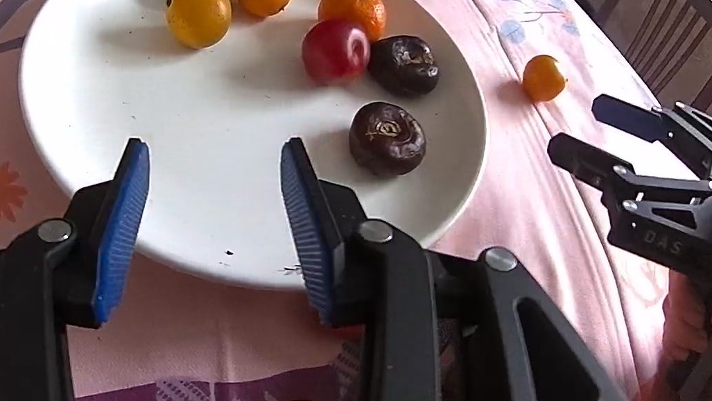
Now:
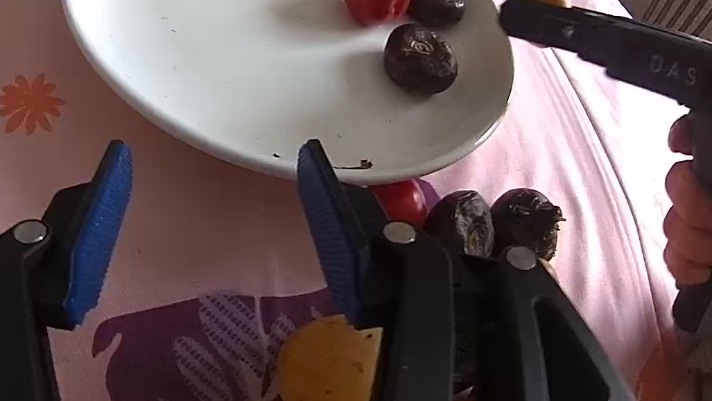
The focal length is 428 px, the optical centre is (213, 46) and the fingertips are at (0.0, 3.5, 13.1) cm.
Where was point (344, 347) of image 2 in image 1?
out of view
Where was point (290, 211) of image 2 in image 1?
[242, 308]
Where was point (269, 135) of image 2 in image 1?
[225, 231]
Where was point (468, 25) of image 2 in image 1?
[441, 92]
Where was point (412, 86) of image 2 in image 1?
[378, 170]
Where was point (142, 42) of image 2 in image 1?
[102, 131]
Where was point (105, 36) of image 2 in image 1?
[65, 126]
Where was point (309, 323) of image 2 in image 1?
out of view
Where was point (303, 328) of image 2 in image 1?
out of view
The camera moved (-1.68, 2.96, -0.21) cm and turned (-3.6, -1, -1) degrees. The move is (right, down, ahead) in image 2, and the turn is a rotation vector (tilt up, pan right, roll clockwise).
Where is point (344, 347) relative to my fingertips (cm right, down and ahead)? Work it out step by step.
Same point in image 1: out of view, so can't triangulate
Estimated depth ≈ 10.2 cm
Right of the camera ≈ 4.0 cm
Down from the camera ≈ 9.2 cm
From the fingertips = (right, down, depth) − fingertips = (4.0, 9.2, 10.2) − (0.0, 3.5, 13.1) = (4.0, 5.7, -2.9) cm
Is that point where the fingertips would close? no
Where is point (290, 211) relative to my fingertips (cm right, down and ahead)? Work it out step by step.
Same point in image 1: (242, 308)
Lens distortion: too large to triangulate
Estimated depth ≈ 16.3 cm
Right of the camera ≈ 3.2 cm
Down from the camera ≈ 6.7 cm
From the fingertips = (right, down, depth) − fingertips = (3.2, 6.7, 16.3) − (0.0, 3.5, 13.1) = (3.2, 3.2, 3.2) cm
Is that point where the fingertips would close? no
